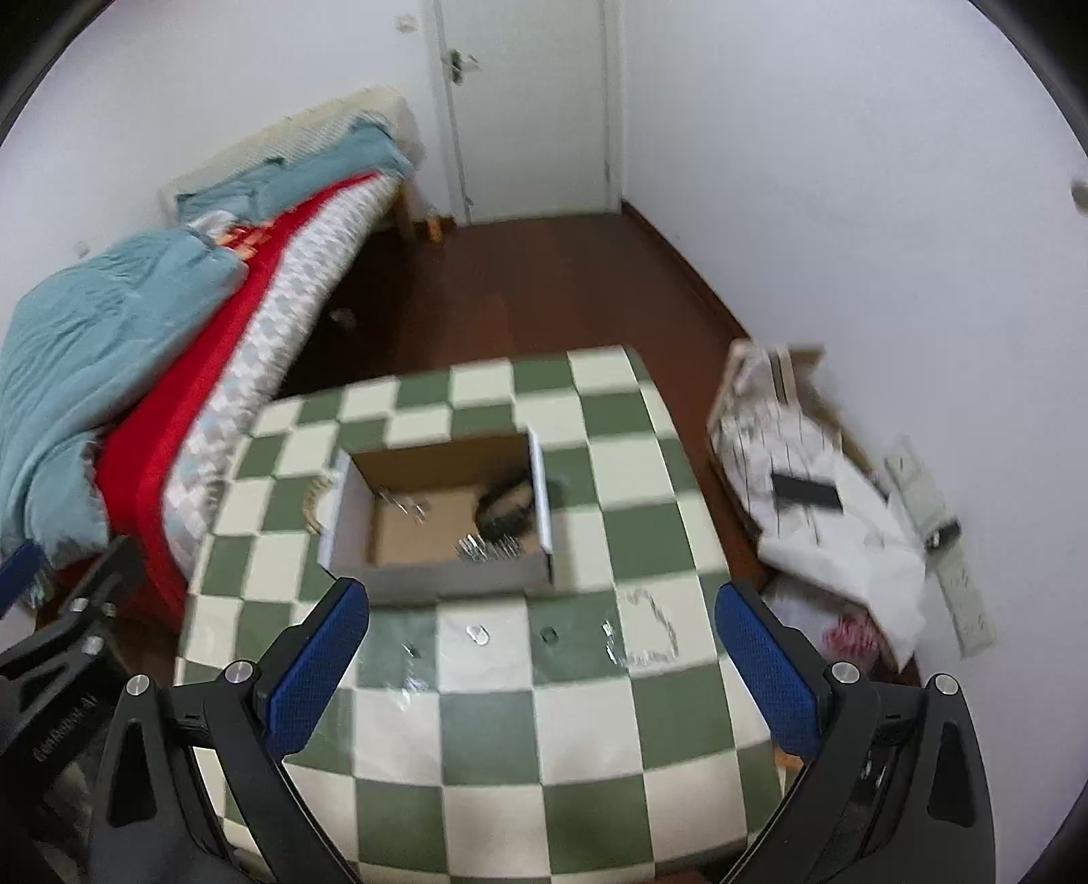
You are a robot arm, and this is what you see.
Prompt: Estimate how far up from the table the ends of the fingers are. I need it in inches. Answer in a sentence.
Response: I'd estimate 8.4 in.

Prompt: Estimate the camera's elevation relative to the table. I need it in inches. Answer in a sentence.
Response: The camera is at 13.2 in.

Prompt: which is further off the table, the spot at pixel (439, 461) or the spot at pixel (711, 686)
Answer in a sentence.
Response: The spot at pixel (439, 461) is higher.

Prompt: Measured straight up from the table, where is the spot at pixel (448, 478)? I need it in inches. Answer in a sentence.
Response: Its height is 0.8 in.

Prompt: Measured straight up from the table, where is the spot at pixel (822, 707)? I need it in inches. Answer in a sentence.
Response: Its height is 10.3 in.

